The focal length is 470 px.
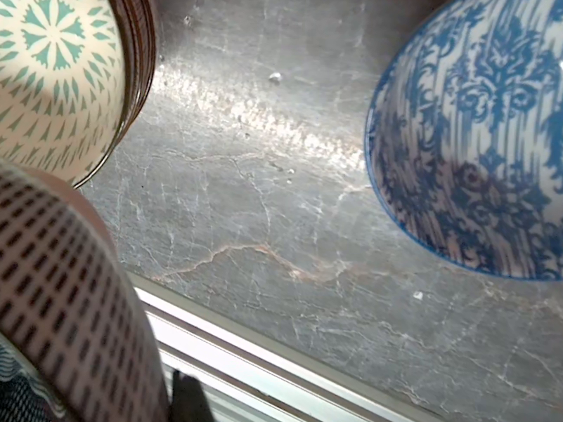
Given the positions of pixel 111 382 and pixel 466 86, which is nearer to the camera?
pixel 111 382

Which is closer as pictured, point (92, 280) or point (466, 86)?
point (92, 280)

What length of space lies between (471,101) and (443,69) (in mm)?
21

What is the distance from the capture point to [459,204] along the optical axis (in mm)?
241

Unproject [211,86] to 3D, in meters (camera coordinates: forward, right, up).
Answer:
(0.250, -0.038, 0.063)

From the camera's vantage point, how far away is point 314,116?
0.26 metres

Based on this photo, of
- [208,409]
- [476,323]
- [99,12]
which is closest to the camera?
[208,409]

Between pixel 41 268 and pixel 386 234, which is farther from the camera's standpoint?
pixel 386 234

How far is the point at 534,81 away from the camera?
0.762 ft

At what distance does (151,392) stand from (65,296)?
21 millimetres

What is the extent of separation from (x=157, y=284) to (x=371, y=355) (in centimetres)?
14.3

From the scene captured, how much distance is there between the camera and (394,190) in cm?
21.8

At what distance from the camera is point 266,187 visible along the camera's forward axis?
28.2 centimetres

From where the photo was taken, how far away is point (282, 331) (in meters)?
0.34

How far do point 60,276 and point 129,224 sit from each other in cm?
25.0

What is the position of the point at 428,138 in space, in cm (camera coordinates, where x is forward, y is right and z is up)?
(24.0, 6.3, 3.3)

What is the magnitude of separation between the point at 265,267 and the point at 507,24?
0.573 ft

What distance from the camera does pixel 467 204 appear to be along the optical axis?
9.54 inches

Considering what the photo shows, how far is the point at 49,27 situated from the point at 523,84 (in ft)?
0.69

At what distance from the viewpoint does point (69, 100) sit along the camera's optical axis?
206mm

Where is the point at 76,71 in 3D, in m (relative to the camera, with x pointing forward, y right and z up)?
(0.203, -0.096, 0.061)

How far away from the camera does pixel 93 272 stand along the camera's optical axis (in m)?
0.07

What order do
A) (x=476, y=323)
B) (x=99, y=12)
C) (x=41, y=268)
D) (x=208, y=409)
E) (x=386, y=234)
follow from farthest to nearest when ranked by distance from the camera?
(x=476, y=323) → (x=386, y=234) → (x=99, y=12) → (x=208, y=409) → (x=41, y=268)
